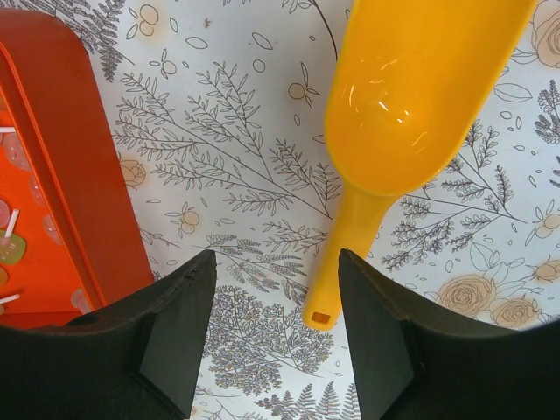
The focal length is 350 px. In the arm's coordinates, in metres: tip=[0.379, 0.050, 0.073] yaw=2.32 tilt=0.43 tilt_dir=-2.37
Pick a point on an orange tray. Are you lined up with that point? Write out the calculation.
Orange tray: pixel (51, 101)
Going straight down, the gripper lands at: (279, 201)
Error right in the image ≈ -0.094 m
Error up in the image ≈ 0.063 m
Image right, in the arm's axes = (cos(yaw), sin(yaw)) = (cos(2.32), sin(2.32)) = (-0.681, 0.732)
Image up, in the arm's axes = (-sin(yaw), cos(yaw)) = (-0.732, -0.681)
Move = error right × image right + error up × image up = -0.094 × (-0.681, 0.732) + 0.063 × (-0.732, -0.681) = (0.018, -0.112) m
Target = tip + move = (0.379, 0.050) + (0.018, -0.112) = (0.397, -0.062) m
Distance to move = √(0.018² + (-0.112)²) = 0.113 m
Lined up (within 0.02 m)? 0.113 ≥ 0.02, so no
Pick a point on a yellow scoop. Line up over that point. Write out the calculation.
Yellow scoop: pixel (421, 65)
Going straight down, the gripper lands at: (279, 201)
Error right in the image ≈ 0.062 m
Error up in the image ≈ 0.077 m
Image right, in the arm's axes = (cos(yaw), sin(yaw)) = (cos(2.32), sin(2.32)) = (-0.681, 0.732)
Image up, in the arm's axes = (-sin(yaw), cos(yaw)) = (-0.732, -0.681)
Move = error right × image right + error up × image up = 0.062 × (-0.681, 0.732) + 0.077 × (-0.732, -0.681) = (-0.099, -0.007) m
Target = tip + move = (0.379, 0.050) + (-0.099, -0.007) = (0.280, 0.043) m
Distance to move = √((-0.099)² + (-0.007)²) = 0.099 m
Lined up before the move (within 0.02 m)? 0.099 ≥ 0.02, so no
